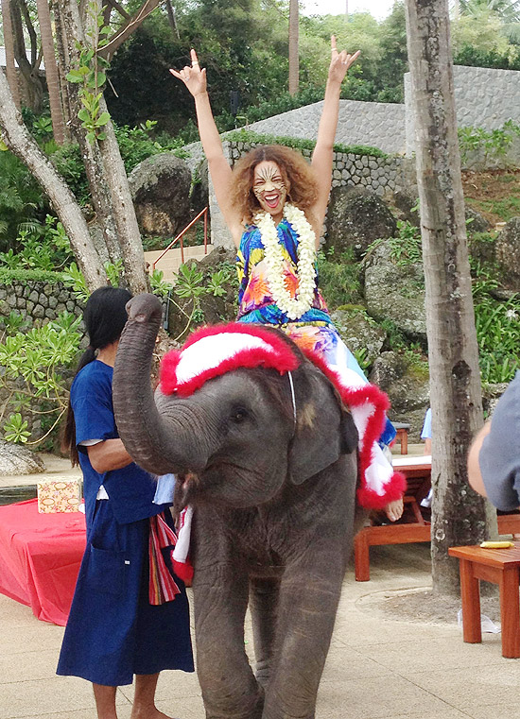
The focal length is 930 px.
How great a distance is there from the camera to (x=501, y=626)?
471 centimetres

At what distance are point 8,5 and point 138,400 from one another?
86.1 feet

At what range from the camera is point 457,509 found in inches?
228

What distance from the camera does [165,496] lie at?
3355mm

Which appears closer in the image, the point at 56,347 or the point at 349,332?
the point at 56,347

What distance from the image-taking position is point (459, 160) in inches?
236

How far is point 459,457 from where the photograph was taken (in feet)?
19.0

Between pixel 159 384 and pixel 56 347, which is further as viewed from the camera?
pixel 56 347

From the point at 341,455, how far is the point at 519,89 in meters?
21.5

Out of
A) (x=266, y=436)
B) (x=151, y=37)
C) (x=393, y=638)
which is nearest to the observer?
(x=266, y=436)

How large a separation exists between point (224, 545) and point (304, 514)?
0.98ft

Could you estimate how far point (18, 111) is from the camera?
10906 mm

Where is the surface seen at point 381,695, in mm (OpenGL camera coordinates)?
(531, -1471, -4066)

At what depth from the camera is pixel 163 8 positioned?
29.8m

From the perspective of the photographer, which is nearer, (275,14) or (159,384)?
(159,384)

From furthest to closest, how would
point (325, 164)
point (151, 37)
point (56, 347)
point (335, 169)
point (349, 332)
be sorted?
point (151, 37)
point (335, 169)
point (349, 332)
point (56, 347)
point (325, 164)

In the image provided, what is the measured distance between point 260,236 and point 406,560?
4.20 metres

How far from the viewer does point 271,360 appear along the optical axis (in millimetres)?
3023

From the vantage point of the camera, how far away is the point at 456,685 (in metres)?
4.18

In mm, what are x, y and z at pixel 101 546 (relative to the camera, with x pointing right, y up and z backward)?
(-610, -721, -3580)

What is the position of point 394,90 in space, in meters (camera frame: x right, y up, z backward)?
(3.89, 7.78, -26.84)

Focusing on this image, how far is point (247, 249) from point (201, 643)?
1610mm

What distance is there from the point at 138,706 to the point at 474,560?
200cm
